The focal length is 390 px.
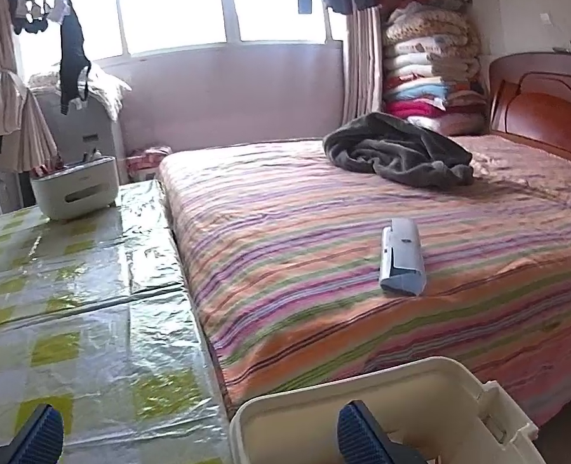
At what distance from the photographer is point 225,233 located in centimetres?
65.0

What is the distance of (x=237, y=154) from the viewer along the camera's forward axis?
1.365 meters

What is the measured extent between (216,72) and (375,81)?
3.795 ft

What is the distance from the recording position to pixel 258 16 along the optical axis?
2670 millimetres

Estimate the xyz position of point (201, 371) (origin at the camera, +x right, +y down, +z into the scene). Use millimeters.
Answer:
(-72, 123, 324)

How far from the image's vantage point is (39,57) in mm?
1912

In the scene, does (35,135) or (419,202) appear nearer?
(419,202)

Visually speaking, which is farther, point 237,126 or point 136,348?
point 237,126

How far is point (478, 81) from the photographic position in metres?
2.402

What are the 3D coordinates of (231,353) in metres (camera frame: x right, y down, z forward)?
(-0.054, 0.126, 0.388)

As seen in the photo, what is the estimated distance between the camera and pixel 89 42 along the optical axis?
2.277 meters

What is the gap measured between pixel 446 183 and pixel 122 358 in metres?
0.800

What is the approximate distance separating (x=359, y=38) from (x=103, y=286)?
9.330ft

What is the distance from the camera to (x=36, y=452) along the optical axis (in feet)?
0.242

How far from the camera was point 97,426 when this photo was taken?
25.3 centimetres

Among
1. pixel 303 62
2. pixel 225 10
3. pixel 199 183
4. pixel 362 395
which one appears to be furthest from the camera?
pixel 303 62

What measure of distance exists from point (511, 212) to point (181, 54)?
2.454 m

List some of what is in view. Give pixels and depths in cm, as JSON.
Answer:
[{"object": "cream bin", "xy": [508, 450], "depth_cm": 23.9}]
